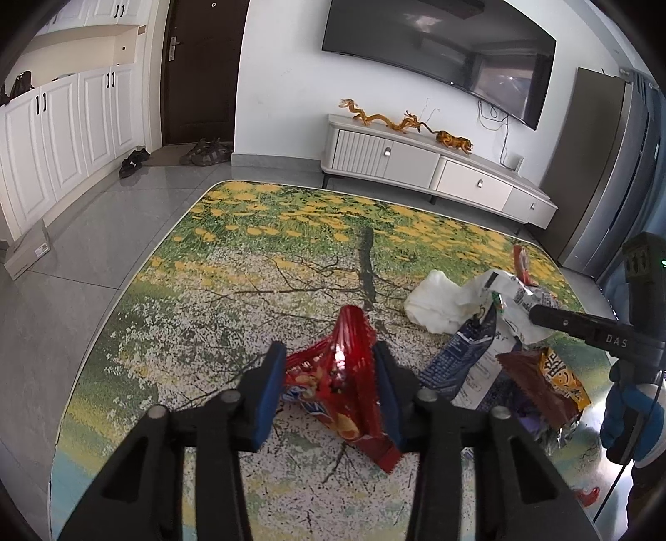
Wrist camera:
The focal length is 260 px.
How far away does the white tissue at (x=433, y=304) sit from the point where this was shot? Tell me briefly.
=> Around 19.9 centimeters.
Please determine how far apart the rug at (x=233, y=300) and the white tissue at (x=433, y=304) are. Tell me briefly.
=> Around 16.0 centimeters.
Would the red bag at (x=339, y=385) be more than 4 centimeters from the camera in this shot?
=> Yep.
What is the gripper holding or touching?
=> It has a shiny red wrapper between its jaws.
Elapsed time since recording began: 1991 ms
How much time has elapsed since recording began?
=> 1991 ms have elapsed since recording began.
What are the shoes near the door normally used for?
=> Protecting feet while walking.
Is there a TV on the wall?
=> Yes, a TV is mounted on the wall.
